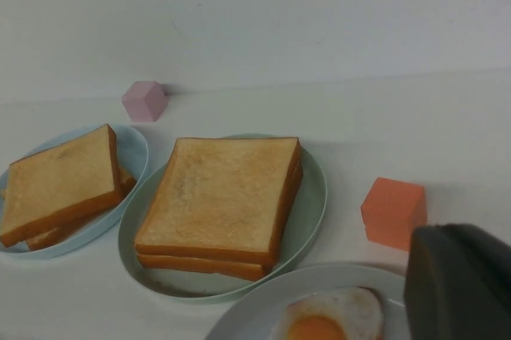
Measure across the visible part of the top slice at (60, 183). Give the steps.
Real size: about 11.6 cm
Endpoints: (5, 205), (116, 162)
Size in pixels = sqrt((116 - 5)^2 + (205 - 162)^2) = 119 px
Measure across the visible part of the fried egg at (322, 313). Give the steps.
Real size: about 6.6 cm
Endpoints: (284, 313), (382, 313)
Size in pixels = 382 - 284 = 98 px
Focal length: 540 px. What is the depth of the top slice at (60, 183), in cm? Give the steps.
Distance = focal length * real size / size in pixels = 540 * 11.6 / 119 = 52.6 cm
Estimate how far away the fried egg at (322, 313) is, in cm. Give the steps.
Distance = focal length * real size / size in pixels = 540 * 6.6 / 98 = 36.4 cm
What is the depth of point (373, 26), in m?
0.541
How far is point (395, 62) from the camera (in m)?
0.560
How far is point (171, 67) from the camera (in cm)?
66.1
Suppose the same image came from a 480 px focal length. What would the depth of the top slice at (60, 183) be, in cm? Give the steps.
Distance = focal length * real size / size in pixels = 480 * 11.6 / 119 = 46.8 cm
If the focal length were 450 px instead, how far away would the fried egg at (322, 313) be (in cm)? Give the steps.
Distance = focal length * real size / size in pixels = 450 * 6.6 / 98 = 30.3 cm
